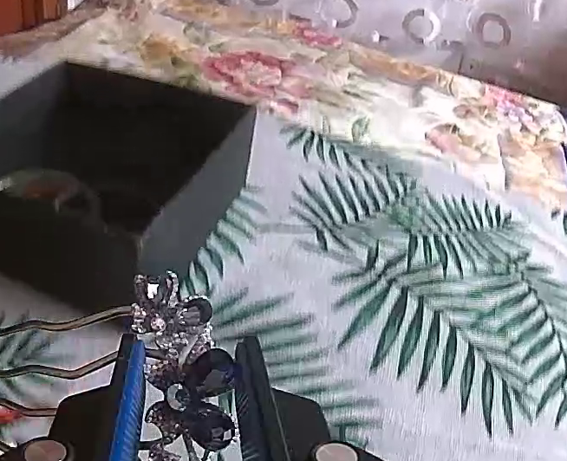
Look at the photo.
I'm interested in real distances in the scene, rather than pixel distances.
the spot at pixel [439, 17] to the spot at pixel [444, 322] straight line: 195.0 cm
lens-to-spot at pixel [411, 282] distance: 28.3 cm
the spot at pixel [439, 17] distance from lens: 192.3 cm
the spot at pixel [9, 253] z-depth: 22.1 cm
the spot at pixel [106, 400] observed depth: 9.1 cm
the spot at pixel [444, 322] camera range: 26.4 cm
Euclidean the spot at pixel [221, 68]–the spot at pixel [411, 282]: 97.6 cm
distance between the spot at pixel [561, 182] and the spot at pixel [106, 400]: 114.0 cm
